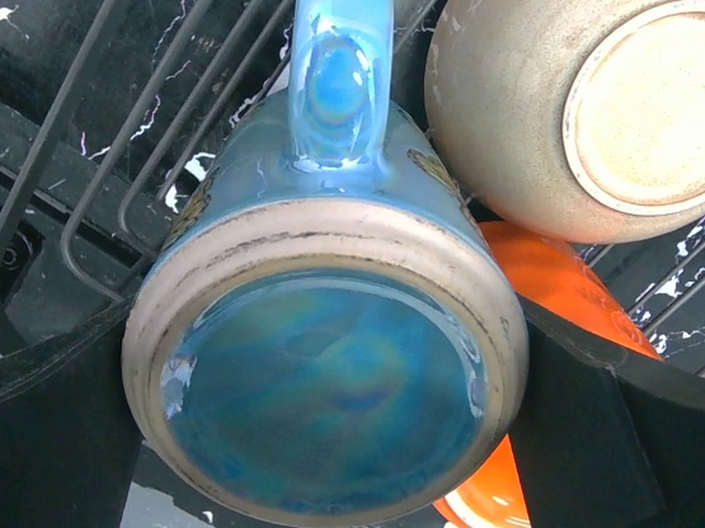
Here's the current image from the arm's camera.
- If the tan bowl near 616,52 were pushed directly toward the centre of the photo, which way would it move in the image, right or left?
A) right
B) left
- B) left
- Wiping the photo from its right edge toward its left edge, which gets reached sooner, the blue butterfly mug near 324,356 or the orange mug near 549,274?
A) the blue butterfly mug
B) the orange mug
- B) the orange mug
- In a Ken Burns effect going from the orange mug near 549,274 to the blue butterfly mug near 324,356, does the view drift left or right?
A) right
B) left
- B) left
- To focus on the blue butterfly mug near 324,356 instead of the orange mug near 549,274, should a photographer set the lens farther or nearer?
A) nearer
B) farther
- A) nearer
